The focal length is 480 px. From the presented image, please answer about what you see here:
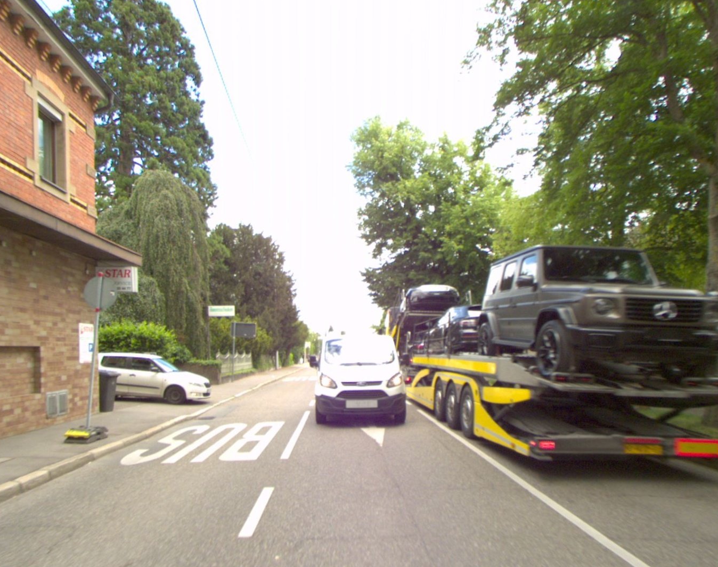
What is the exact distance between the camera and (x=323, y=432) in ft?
32.1

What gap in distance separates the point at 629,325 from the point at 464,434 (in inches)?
173

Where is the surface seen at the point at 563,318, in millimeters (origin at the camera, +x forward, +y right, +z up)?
(6071, 2505, -451)

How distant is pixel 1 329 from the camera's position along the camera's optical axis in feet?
26.7

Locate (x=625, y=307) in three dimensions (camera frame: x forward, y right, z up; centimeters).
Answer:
(482, 257, -26)

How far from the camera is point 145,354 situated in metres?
17.5

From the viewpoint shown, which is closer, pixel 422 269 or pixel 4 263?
pixel 4 263

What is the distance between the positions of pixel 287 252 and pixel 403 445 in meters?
38.3

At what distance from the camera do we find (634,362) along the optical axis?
4.83 m

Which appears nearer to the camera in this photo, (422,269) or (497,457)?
(497,457)

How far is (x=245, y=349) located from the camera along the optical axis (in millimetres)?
32493

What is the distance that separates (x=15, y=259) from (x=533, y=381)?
893 cm

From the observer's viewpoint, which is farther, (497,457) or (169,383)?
(169,383)

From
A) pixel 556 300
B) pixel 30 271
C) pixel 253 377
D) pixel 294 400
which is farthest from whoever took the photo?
pixel 253 377

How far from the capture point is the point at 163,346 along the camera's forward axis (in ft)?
57.5

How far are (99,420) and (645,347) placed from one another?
1114cm

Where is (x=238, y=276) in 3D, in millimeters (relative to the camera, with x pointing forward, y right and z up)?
(40698, -10070, 442)

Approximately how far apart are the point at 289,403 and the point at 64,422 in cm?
742

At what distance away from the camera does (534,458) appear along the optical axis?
5.92 meters

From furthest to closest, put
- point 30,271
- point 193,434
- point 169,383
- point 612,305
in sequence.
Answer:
point 169,383
point 193,434
point 30,271
point 612,305

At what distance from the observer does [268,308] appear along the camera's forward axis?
127ft

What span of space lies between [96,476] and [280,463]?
2.70m

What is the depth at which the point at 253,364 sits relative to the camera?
3271cm
